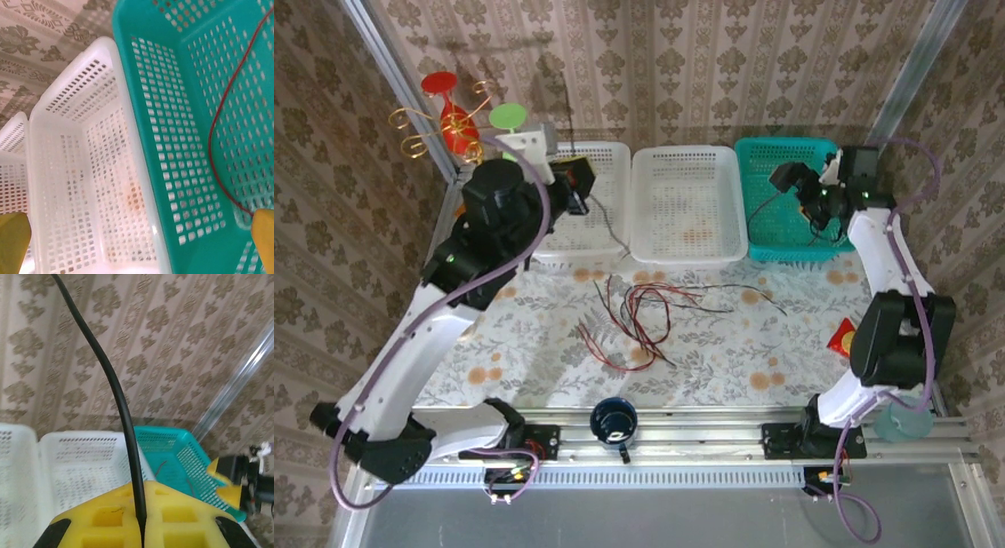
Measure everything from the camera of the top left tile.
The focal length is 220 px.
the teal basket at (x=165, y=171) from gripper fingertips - 5.6 inches
